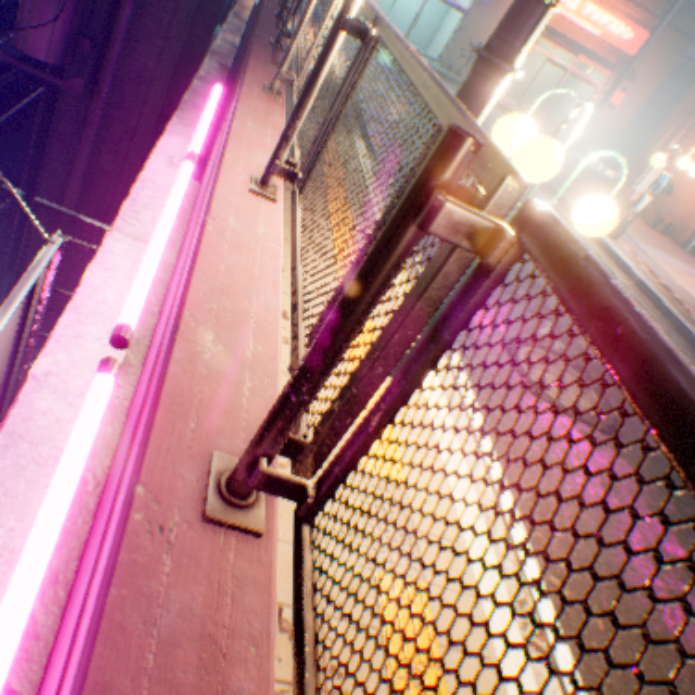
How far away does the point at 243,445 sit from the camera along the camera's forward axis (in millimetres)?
2111

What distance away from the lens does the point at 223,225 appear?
3.26 m

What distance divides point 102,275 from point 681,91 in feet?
131

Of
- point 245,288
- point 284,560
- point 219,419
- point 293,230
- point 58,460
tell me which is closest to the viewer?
point 219,419

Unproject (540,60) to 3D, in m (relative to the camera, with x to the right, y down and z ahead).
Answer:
(9.60, -14.66, 30.26)

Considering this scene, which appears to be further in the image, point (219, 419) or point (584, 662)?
point (584, 662)

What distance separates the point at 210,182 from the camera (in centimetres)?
398

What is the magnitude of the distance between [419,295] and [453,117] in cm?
62

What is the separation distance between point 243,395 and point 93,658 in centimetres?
109

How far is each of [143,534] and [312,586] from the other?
497 mm

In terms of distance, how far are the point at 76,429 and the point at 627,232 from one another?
16.2 m

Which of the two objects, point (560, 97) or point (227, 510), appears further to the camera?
point (560, 97)

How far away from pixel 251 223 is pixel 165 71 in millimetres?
8394

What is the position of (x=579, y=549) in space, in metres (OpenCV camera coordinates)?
(1.74, 1.52, 4.86)

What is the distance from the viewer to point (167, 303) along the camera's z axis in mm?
3441

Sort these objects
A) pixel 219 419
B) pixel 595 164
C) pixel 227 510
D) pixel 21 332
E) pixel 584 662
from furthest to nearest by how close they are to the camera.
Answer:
pixel 595 164
pixel 21 332
pixel 584 662
pixel 219 419
pixel 227 510

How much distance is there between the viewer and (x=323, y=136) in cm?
357

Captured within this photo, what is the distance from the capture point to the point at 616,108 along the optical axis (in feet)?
94.5

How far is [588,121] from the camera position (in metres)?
19.3

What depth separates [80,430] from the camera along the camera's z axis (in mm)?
2061

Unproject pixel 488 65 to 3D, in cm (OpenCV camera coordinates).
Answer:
(71, -147, 306)

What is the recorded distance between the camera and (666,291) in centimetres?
1246

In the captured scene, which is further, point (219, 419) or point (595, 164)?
point (595, 164)
